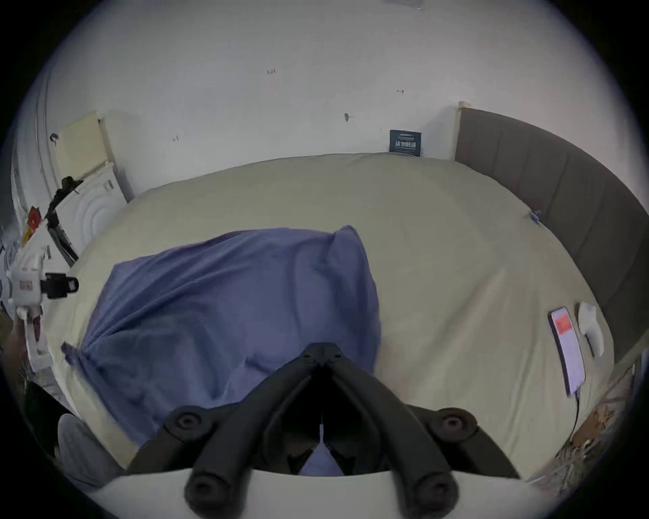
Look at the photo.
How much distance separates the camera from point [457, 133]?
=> 0.682 m.
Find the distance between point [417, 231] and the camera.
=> 0.337 m.
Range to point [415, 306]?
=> 0.230 m.
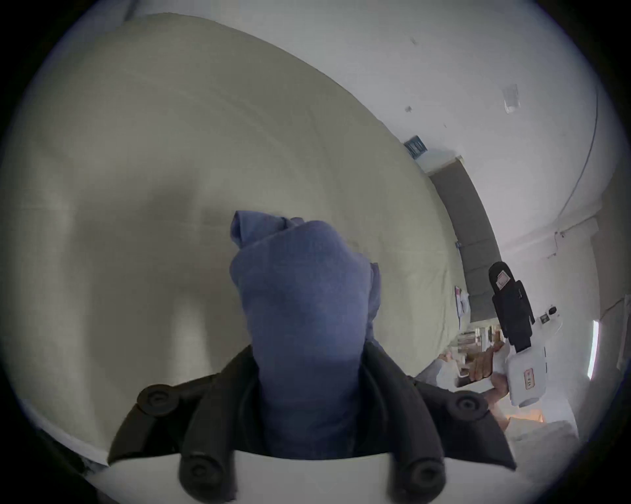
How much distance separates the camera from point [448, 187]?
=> 1.074 m.
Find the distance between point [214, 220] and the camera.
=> 0.159 m.
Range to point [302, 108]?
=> 0.323 m.
